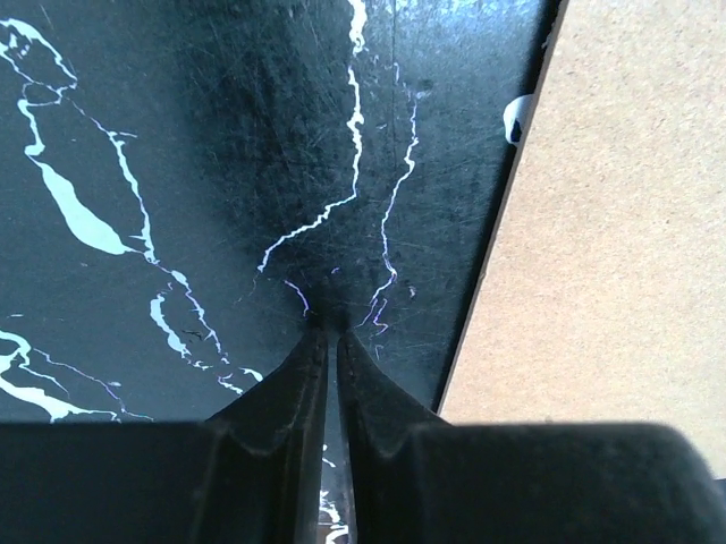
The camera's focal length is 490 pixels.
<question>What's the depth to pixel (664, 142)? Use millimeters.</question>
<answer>~114 millimeters.</answer>
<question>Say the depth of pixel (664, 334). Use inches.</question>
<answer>~6.8 inches.</answer>
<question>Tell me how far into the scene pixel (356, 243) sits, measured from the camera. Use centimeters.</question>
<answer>~12.3 centimeters.</answer>
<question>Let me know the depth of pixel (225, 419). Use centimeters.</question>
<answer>~7.9 centimeters.</answer>
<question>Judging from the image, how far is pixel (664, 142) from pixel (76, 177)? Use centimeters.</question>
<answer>~12.9 centimeters.</answer>
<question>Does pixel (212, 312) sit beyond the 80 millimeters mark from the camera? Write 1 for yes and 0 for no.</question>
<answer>1</answer>
